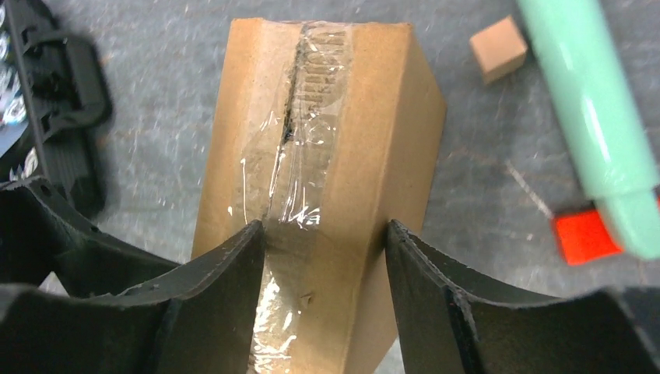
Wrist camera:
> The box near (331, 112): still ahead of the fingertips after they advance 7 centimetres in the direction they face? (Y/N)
N
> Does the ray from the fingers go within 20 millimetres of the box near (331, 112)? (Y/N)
N
